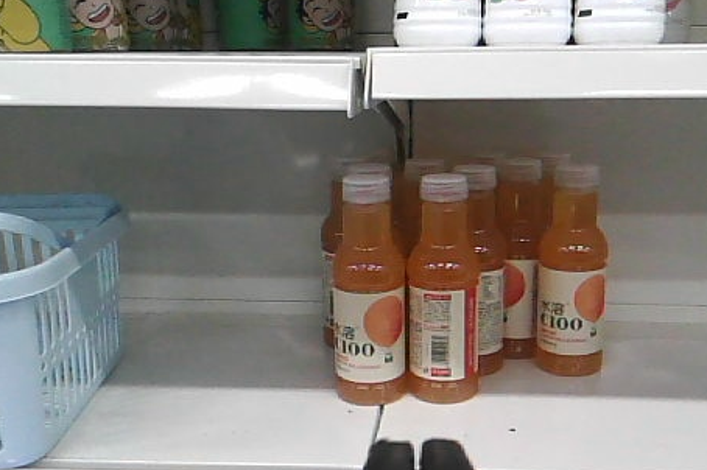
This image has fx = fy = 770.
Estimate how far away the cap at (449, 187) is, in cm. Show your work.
True size ≈ 3.8 cm
Edges: (421, 187), (467, 187)
Apparent size = 467 - 421 = 46 px
Depth = focal length × true size / apparent size = 770 × 3.8 / 46 = 63.6 cm
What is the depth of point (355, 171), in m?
0.669
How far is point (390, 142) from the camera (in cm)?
84.3
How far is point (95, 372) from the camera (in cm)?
68.5
